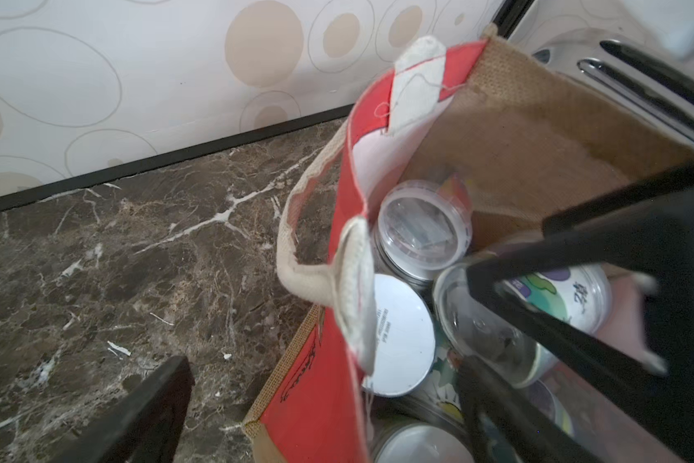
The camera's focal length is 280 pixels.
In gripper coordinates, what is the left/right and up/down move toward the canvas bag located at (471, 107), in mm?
right: 97 mm, up: 65 mm
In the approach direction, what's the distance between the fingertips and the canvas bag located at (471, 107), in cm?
13.0 cm
